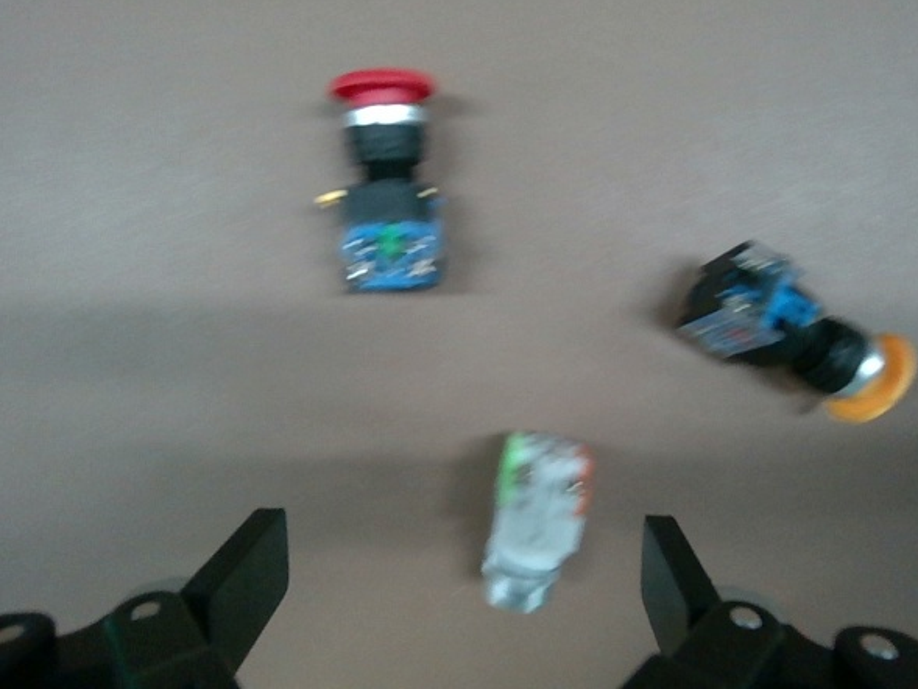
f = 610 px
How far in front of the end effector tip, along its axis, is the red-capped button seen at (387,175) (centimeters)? It's 6.2 cm.
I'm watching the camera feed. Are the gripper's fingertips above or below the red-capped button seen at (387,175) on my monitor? The gripper's fingertips appear below the red-capped button seen at (387,175) in the photo.
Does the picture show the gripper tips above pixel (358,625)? Yes.
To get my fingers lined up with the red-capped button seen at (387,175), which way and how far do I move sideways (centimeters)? It's 3.2 cm left.
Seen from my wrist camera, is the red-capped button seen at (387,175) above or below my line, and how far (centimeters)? Around 11.0 cm up, I think.
